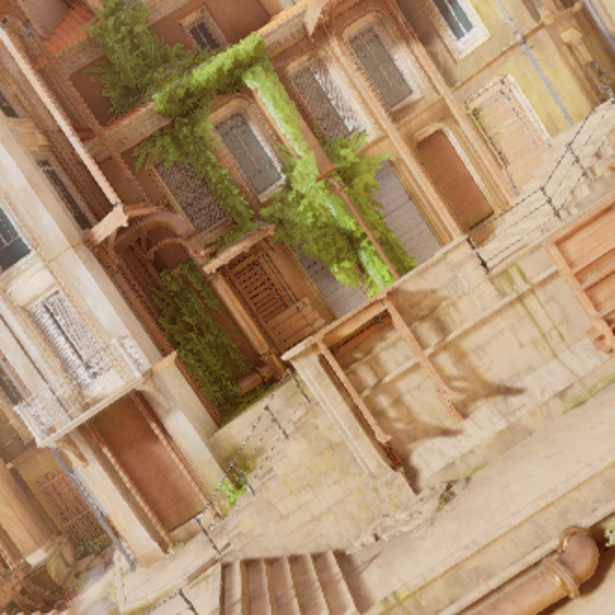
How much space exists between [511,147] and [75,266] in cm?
1407

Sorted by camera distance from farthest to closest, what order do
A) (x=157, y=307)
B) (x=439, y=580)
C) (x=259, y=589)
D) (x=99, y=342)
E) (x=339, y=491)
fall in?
(x=157, y=307)
(x=99, y=342)
(x=339, y=491)
(x=259, y=589)
(x=439, y=580)

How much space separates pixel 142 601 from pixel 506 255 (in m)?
12.5

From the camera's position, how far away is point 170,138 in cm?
1836

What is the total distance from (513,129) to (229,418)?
12.8 metres

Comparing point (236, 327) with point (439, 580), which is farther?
point (236, 327)

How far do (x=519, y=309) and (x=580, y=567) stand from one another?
5958 millimetres

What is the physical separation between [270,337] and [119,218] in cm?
561

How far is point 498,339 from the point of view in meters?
14.5

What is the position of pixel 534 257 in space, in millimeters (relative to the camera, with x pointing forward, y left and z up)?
(14587, -5152, 1092)

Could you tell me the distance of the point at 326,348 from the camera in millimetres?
13445

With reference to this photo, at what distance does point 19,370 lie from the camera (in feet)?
50.5

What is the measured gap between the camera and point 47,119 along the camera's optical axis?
707 inches

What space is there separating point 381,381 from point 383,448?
1.60m

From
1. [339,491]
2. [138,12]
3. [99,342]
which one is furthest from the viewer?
[138,12]

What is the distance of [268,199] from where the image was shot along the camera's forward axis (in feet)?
62.9

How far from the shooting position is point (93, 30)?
64.5 feet

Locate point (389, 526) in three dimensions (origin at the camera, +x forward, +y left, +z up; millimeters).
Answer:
(13499, -1814, -5024)

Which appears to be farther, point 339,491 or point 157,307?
point 157,307

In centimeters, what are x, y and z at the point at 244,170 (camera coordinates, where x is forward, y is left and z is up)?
(1932, 211, 434)

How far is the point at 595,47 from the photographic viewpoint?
20697 mm

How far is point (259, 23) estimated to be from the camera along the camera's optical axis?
2169 cm
